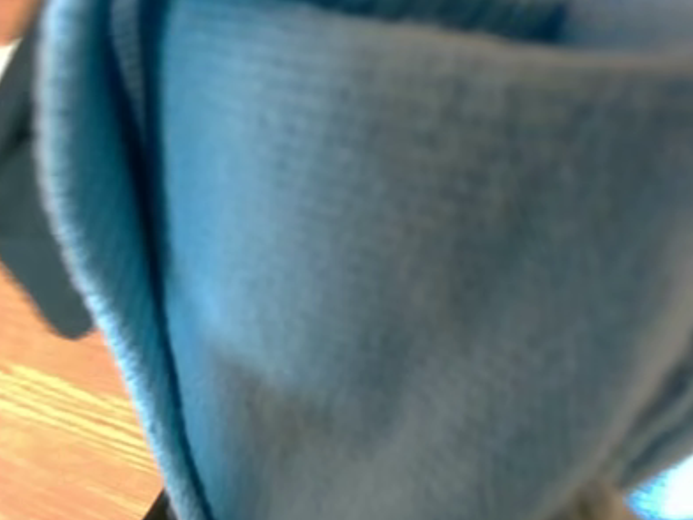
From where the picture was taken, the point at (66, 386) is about forty-three centimetres away.
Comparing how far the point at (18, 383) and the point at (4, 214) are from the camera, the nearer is the point at (4, 214).
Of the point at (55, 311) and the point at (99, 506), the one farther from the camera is the point at (99, 506).
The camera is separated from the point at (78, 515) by forty-two centimetres.
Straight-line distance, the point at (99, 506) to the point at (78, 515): two centimetres.
